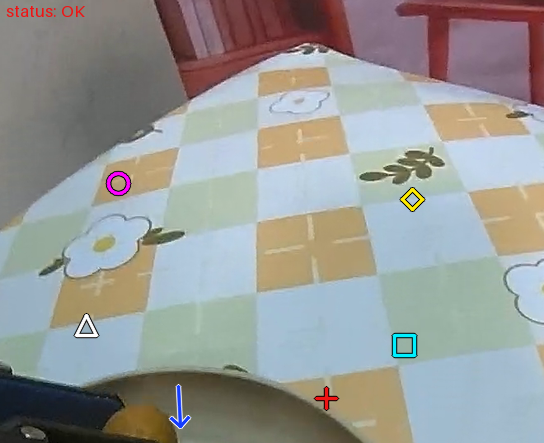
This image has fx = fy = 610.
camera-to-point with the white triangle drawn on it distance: 29 cm
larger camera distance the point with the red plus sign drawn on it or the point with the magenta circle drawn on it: the point with the magenta circle drawn on it
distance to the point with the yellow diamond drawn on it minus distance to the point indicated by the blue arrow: 11 cm
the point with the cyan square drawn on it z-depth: 24 cm
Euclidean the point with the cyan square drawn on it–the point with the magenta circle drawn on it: 24 cm
